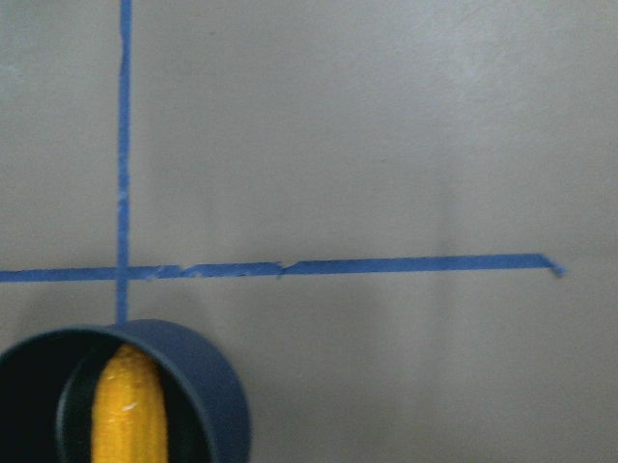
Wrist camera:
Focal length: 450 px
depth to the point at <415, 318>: 317 millimeters
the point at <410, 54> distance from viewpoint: 331 millimeters
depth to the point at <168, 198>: 353 millimeters
